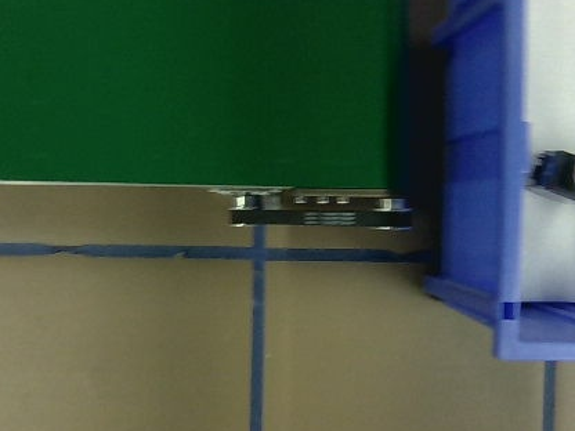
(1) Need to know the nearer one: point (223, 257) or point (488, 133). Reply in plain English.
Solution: Of point (223, 257) and point (488, 133), the shallower in depth is point (488, 133).
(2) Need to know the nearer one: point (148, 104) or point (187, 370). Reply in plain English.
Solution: Of point (148, 104) and point (187, 370), the shallower in depth is point (148, 104).
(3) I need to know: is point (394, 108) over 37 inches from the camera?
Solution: No
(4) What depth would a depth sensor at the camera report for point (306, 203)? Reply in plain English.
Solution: The camera's distance to point (306, 203) comes out to 17.0 inches.
